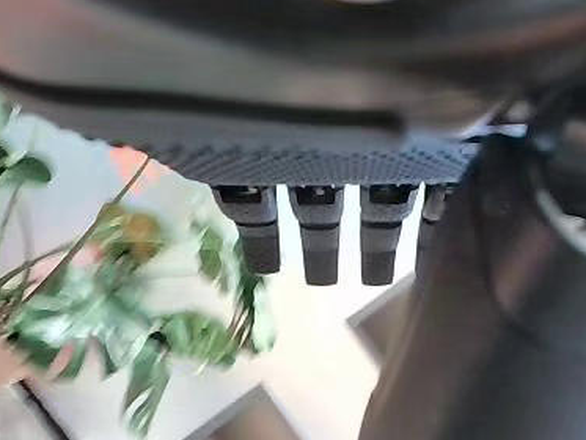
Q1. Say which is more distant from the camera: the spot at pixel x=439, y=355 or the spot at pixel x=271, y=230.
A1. the spot at pixel x=271, y=230

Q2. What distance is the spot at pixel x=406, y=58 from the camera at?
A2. approx. 56 mm

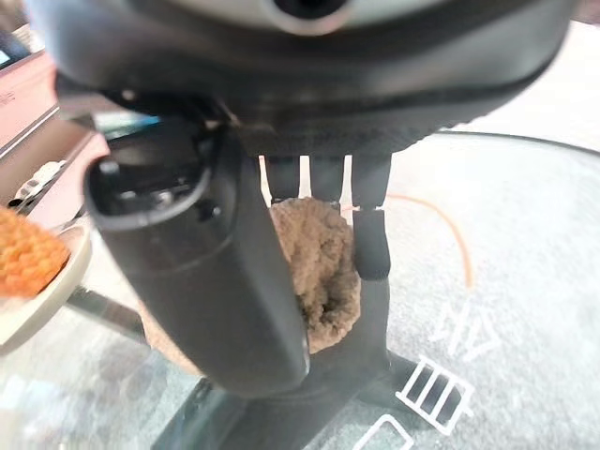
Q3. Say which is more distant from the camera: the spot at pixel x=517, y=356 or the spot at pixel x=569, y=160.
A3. the spot at pixel x=569, y=160

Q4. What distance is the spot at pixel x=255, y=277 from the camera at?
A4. approx. 68 mm

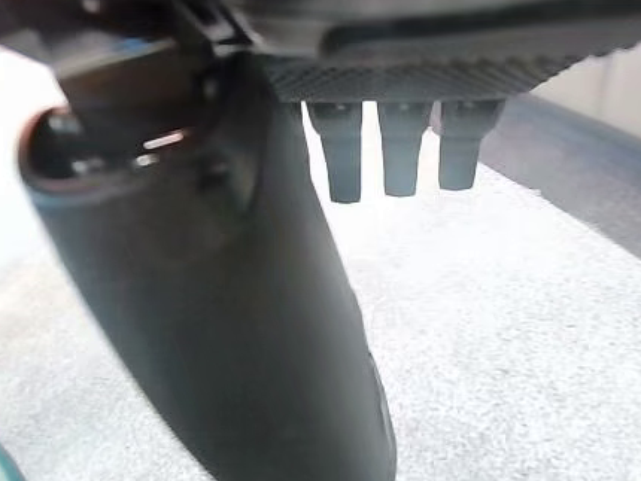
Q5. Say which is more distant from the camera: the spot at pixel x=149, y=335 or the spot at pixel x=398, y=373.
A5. the spot at pixel x=398, y=373

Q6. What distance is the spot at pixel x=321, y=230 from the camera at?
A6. approx. 75 mm

